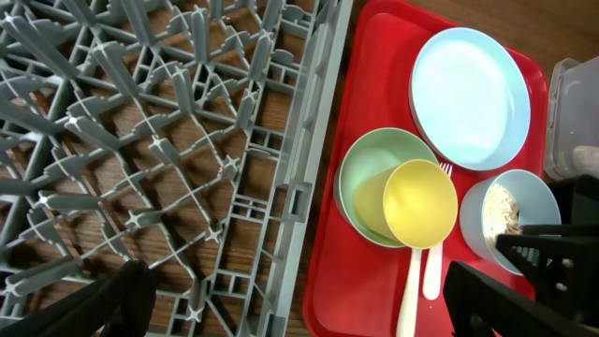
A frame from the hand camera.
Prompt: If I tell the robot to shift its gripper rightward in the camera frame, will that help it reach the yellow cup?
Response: yes

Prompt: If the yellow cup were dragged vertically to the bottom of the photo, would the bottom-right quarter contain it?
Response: yes

